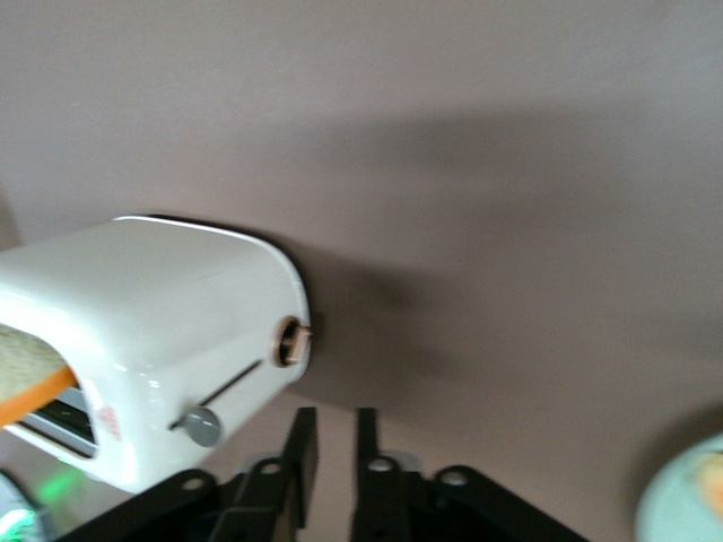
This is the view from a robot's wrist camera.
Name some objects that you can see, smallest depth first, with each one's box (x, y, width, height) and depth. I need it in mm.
1. white toaster: [0, 216, 310, 276], 242 mm
2. bread slice: [0, 324, 77, 104], 248 mm
3. light blue plate: [636, 436, 87, 106], 263 mm

